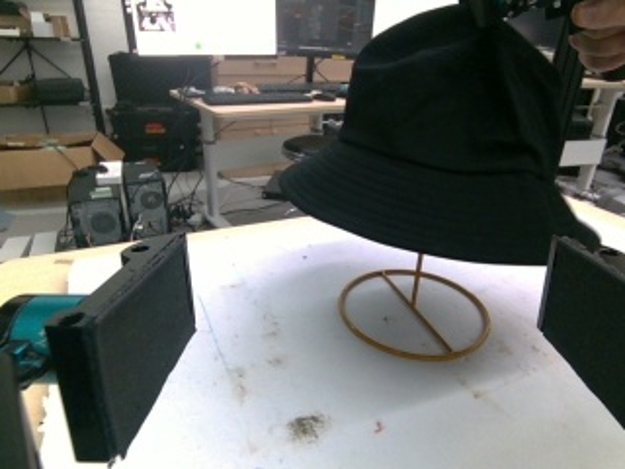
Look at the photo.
What's the distance to the hat at x=442, y=127 from the camera position?
[A] 1.27 m
[B] 0.15 m
[C] 0.30 m
[D] 0.62 m
Answer: C
If you measured from the camera, would the stand at x=415, y=313 or point x=4, y=112 be closer?
[A] the stand at x=415, y=313
[B] point x=4, y=112
Answer: A
What's the 3D distance the stand at x=415, y=313 to point x=264, y=196?
[A] 2.16 m
[B] 4.18 m
Answer: A
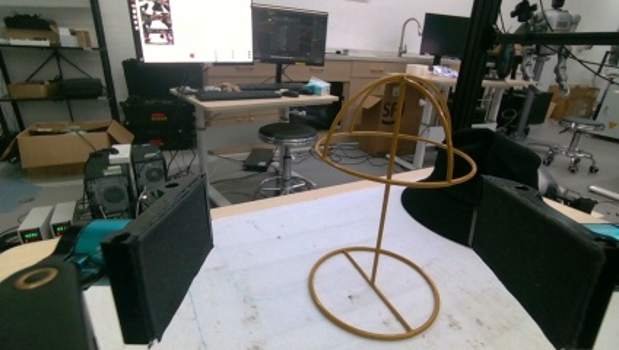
What's the distance to the stand at x=377, y=250 from the camera position?
[A] 0.12 m
[B] 0.37 m
[C] 0.21 m
[D] 0.07 m
Answer: B
If you measured from the camera, would the hat at x=451, y=197 or point x=365, y=279 be closer?
[A] point x=365, y=279
[B] the hat at x=451, y=197
Answer: A
What's the 3D distance the stand at x=377, y=250 to point x=365, y=279?
[A] 0.06 m
[B] 0.12 m
[C] 0.03 m
[D] 0.25 m
Answer: A
